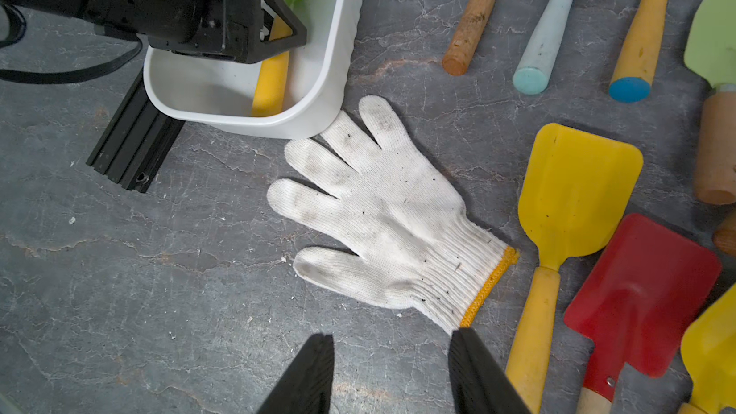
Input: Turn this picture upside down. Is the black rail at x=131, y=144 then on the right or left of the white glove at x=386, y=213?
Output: right
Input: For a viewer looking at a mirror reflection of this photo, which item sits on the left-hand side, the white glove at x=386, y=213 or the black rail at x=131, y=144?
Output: the white glove
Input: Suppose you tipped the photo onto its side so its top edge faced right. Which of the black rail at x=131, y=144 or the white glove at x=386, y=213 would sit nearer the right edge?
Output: the black rail
